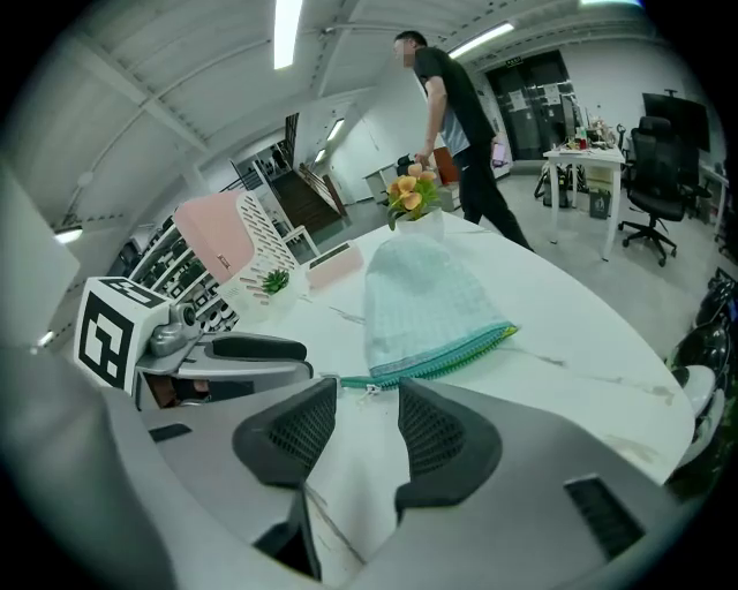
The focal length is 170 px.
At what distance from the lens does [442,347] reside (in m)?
0.137

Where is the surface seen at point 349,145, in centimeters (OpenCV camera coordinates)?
(-43.6, -377.2, 371.1)

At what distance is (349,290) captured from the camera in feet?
1.063

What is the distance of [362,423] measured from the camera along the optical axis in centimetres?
13.1

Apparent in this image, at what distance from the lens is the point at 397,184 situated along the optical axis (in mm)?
275

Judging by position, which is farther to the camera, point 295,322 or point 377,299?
point 295,322

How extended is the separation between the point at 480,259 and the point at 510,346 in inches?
5.86

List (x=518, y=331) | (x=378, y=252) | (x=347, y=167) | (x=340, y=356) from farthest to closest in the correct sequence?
1. (x=347, y=167)
2. (x=378, y=252)
3. (x=340, y=356)
4. (x=518, y=331)

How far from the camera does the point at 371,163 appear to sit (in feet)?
11.821

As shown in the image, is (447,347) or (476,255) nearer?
(447,347)

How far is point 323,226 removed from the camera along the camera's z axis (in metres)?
4.478

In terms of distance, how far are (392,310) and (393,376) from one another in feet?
0.234

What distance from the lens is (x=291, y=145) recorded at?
3.476 metres

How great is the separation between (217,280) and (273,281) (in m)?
0.141

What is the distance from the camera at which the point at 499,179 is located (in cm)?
286.2

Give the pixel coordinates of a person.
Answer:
(456,104)

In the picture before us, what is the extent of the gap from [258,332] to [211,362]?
28.9 centimetres

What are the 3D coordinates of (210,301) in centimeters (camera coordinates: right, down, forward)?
(-238.1, 15.1, 212.1)
